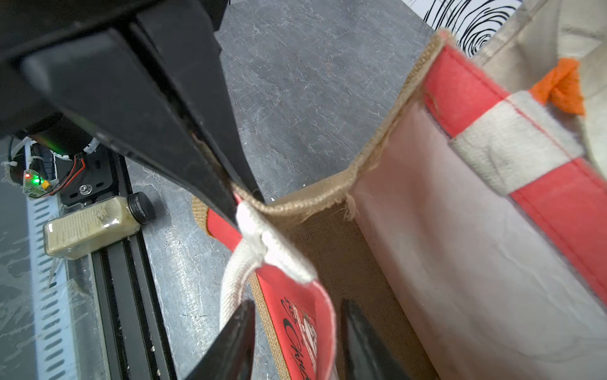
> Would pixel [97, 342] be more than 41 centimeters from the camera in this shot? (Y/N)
N
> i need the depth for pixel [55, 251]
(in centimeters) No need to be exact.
25 centimeters
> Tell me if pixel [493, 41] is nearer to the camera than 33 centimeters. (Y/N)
Y
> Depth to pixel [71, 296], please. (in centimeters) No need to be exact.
27 centimeters
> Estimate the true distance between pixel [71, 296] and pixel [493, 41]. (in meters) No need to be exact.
0.52 meters
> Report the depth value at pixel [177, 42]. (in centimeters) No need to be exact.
6 centimeters
